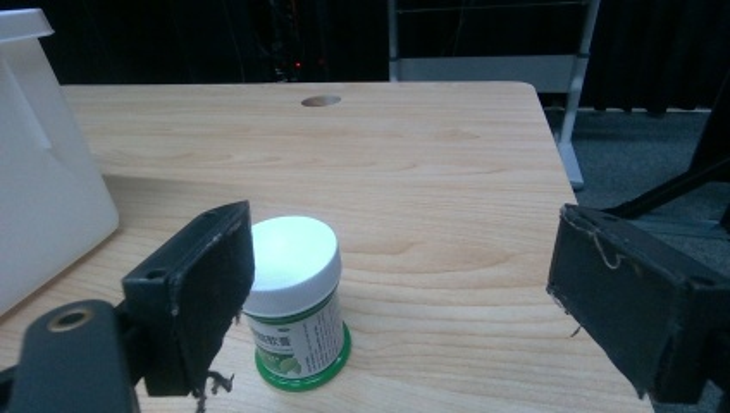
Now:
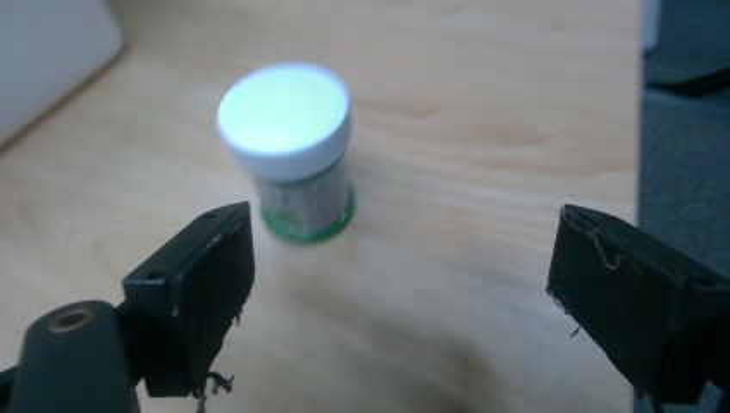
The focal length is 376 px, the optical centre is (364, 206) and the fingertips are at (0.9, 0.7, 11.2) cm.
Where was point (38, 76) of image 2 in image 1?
[36, 256]
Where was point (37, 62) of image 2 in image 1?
[37, 244]
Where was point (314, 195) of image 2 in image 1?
[311, 330]
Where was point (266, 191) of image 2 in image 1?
[263, 335]
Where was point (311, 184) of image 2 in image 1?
[309, 318]
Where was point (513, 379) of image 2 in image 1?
out of view
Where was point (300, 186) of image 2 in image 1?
[298, 322]
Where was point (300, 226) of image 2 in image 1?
[299, 369]
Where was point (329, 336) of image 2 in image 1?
out of view
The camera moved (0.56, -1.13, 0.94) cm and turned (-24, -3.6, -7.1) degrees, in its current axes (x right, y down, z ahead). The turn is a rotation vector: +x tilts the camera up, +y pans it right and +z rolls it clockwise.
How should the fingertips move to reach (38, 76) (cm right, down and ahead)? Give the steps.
Match in image 1: (36, 256)
Lens distortion: small
Corrected for the turn = (36, 256) rotated by (24, 3.6, 7.1) degrees = (65, 56)
Disparity in x = 65 − 38 = 27 px
Pixels from centre = 65 − 364 = -299 px
Depth = (focal length × move right − pixels from centre × move ahead) / disparity = (376 × 0.56 − (-299) × 0.94) / 27 = (210.56 − (-281.06)) / 27 = 491.62 / 27 = 18.2 cm
Right of the camera = (x − centre x) × depth / focal length = (38 − 364) × 18.2 / 376 = -15.8 cm
Down from the camera = (y − centre y) × depth / focal length = (76 − 206) × 18.2 / 376 = -6.3 cm
Offset = (right, down, depth) − fingertips = (-15.8, -6.3, 18.2) − (0.9, 0.7, 11.2) = (-16.7, -7.0, 7.0) cm
Between the fingers? no
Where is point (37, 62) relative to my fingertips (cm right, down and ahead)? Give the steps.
Match in image 1: (37, 244)
Lens distortion: small
Corrected for the turn = (37, 244) rotated by (24, 3.6, 7.1) degrees = (64, 43)
Disparity in x = 64 − 37 = 27 px
Pixels from centre = 64 − 364 = -300 px
Depth = (focal length × move right − pixels from centre × move ahead) / disparity = (376 × 0.56 − (-300) × 0.94) / 27 = (210.56 − (-282)) / 27 = 492.56 / 27 = 18.2 cm
Right of the camera ≈ -16.0 cm
Down from the camera ≈ -7.1 cm
Offset = (right, down, depth) − fingertips = (-16.0, -7.1, 18.2) − (0.9, 0.7, 11.2) = (-16.9, -7.8, 7.0) cm
Between the fingers? no
